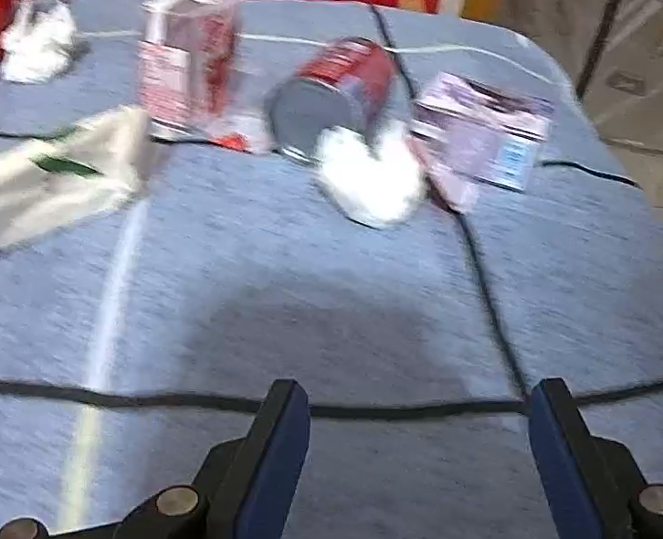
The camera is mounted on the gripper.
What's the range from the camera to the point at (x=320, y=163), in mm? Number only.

256

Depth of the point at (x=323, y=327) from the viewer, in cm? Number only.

21.8

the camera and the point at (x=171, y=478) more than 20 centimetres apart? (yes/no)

No.

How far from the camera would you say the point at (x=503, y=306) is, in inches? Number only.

9.3

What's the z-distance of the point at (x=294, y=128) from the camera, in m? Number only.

0.290

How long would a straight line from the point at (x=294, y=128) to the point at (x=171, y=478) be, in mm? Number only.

190

